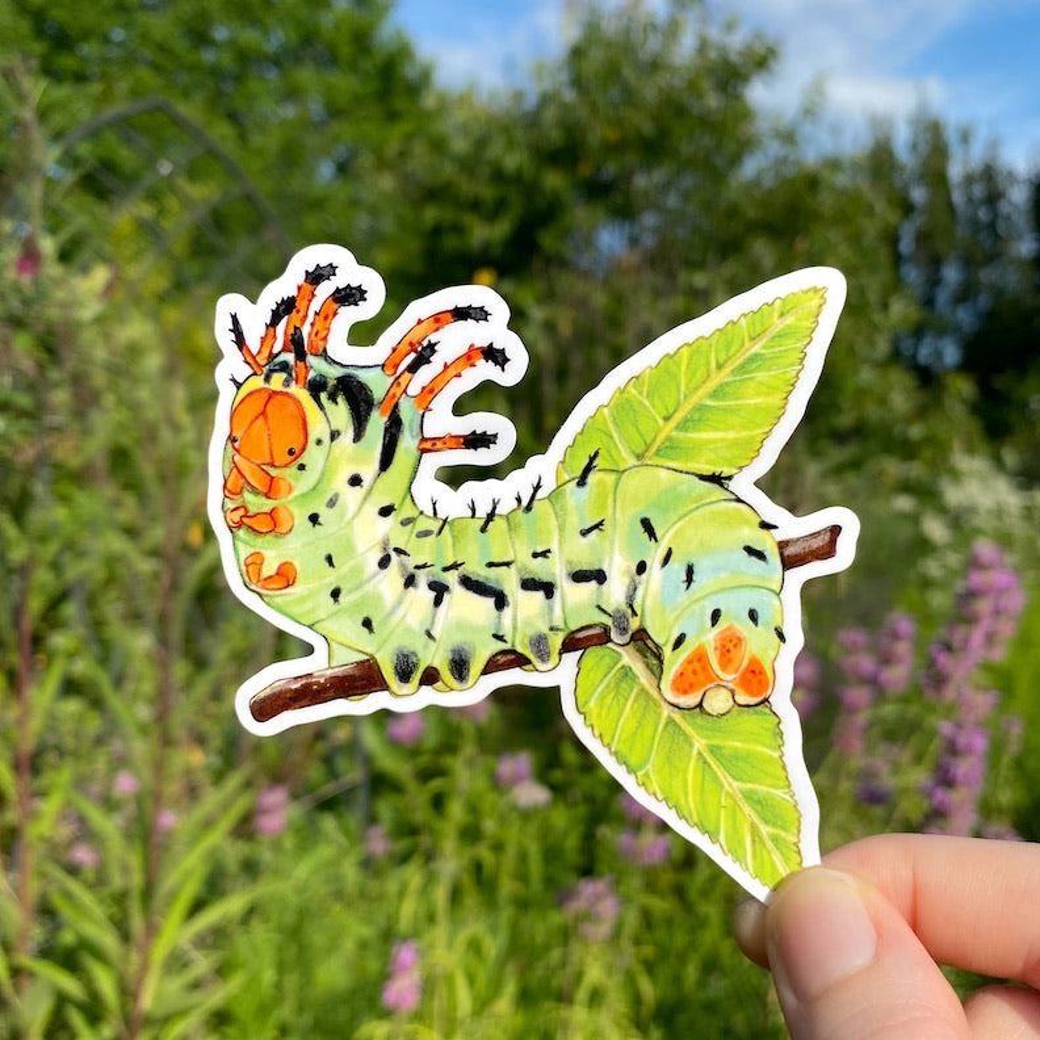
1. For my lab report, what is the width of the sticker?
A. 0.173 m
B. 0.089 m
B. 0.089 m
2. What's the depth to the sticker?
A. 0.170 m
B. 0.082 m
A. 0.170 m
